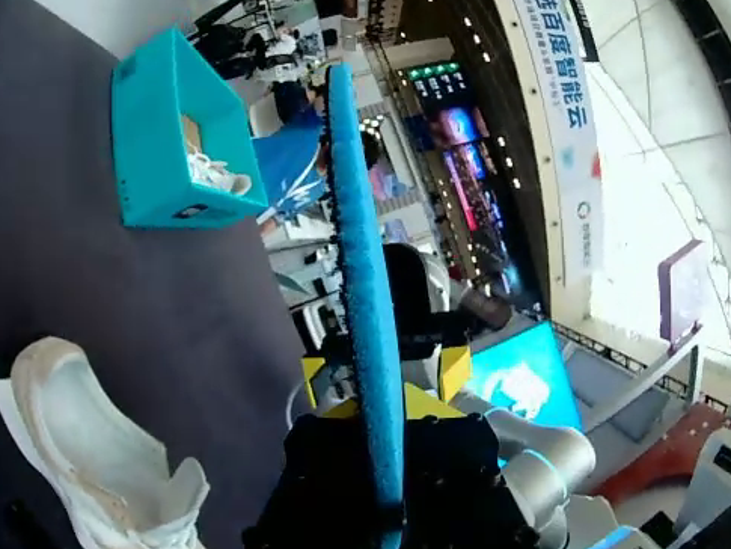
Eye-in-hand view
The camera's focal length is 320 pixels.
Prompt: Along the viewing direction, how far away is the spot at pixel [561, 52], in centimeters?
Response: The depth is 416.9 cm.

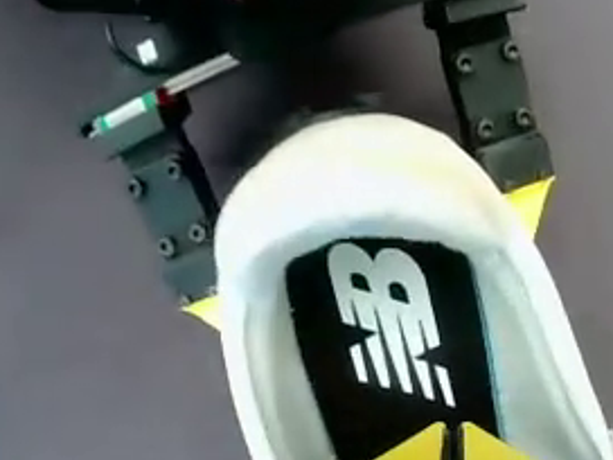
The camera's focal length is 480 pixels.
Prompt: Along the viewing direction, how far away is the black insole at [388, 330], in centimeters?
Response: The depth is 14.4 cm.

